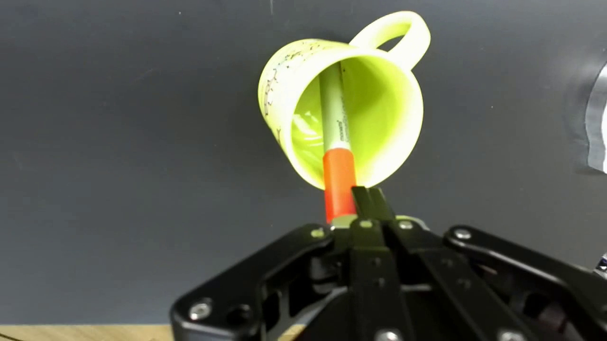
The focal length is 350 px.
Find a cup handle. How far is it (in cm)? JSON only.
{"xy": [403, 22], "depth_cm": 23.2}
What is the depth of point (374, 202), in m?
0.150
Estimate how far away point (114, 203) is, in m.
0.273
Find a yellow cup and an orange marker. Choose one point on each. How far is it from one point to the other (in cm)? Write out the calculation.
Yellow cup: pixel (382, 93), depth ≈ 22.8 cm
Orange marker: pixel (338, 159), depth ≈ 18.9 cm
Gap across the image ≈ 5.6 cm
Depth gap = 22.8 - 18.9 = 3.9 cm
Straight-line distance = √(gap across the image² + depth gap²) = √(5.6² + 3.9²) = 6.8 cm
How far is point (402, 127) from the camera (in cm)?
21.3
